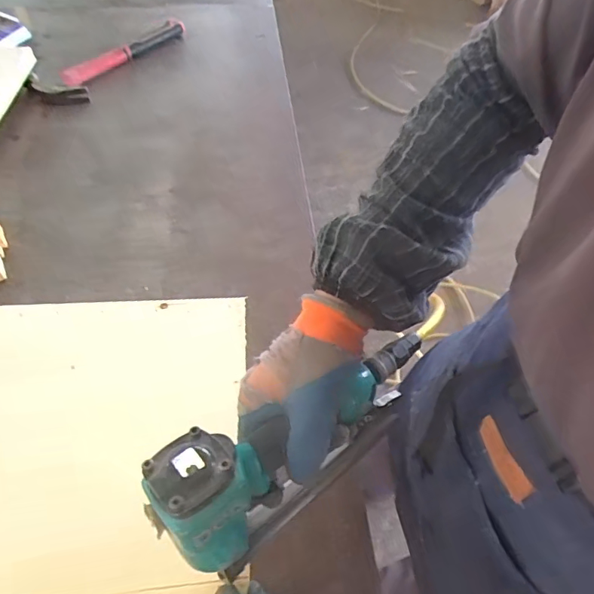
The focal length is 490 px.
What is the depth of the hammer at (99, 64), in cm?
93.6
